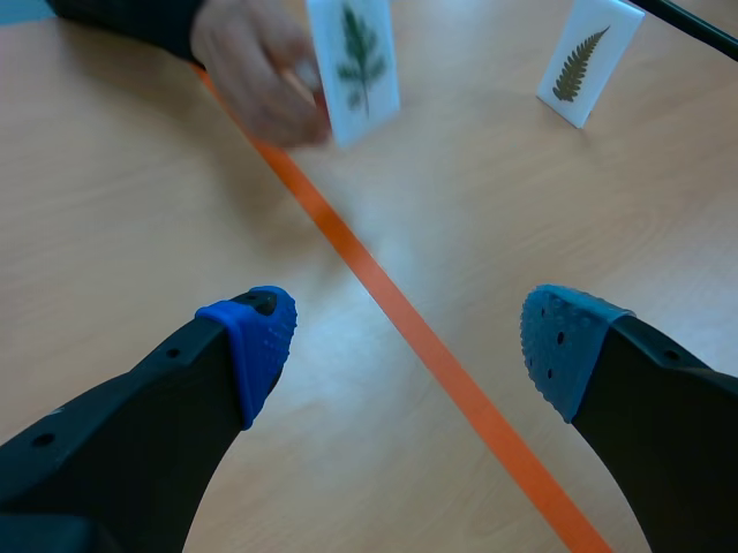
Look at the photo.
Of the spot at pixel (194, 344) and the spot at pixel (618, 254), the spot at pixel (618, 254) is lower.
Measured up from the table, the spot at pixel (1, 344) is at 0.0 centimetres.
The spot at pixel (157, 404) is 19.0 centimetres above the table.
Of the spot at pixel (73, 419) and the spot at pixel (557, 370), the spot at pixel (557, 370) is lower.
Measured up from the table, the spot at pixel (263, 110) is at 7.7 centimetres.
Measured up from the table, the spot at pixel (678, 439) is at 19.5 centimetres.
